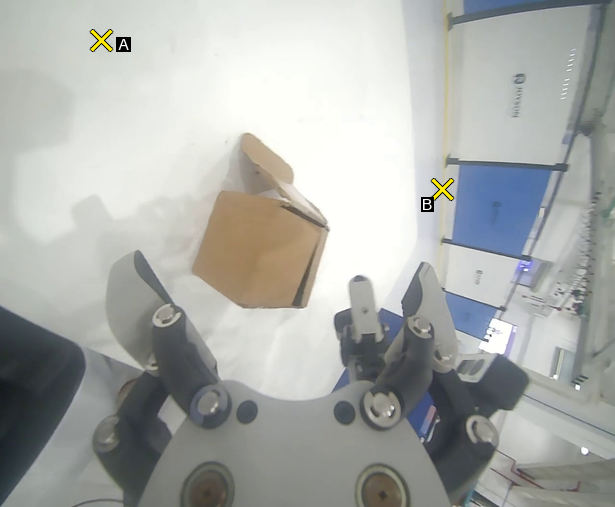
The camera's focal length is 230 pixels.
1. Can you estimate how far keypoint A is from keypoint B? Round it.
3.7 m.
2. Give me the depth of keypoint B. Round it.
3.1 m.
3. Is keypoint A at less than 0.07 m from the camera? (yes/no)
No.
